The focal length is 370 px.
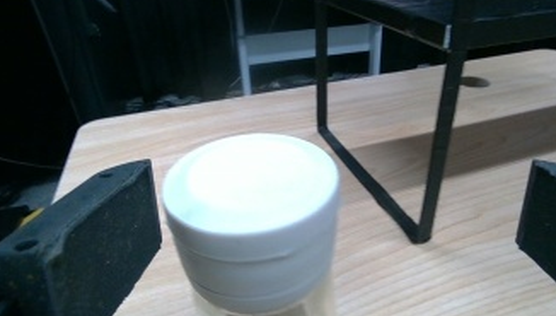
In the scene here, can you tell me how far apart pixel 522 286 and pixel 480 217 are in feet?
0.266

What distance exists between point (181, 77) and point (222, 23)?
1.205 feet

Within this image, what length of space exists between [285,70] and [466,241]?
1697 millimetres

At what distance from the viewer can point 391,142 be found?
18.83 inches

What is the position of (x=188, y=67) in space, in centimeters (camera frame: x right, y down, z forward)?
(-47.7, -48.6, 201.2)

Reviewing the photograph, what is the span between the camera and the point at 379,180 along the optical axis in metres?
0.408

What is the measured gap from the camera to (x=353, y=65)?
6.186ft

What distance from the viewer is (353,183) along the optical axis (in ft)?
1.333

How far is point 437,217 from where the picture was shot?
34.9cm

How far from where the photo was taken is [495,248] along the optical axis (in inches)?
12.21

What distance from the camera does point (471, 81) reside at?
25.53 inches

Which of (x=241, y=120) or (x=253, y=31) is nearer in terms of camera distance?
(x=241, y=120)

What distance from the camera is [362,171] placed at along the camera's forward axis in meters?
0.424

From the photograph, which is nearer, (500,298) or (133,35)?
(500,298)

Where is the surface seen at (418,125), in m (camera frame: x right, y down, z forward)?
(0.200, -0.046, 0.515)

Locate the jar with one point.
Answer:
(253, 204)

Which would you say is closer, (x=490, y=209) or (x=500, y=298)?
(x=500, y=298)

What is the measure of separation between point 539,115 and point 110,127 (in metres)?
0.636
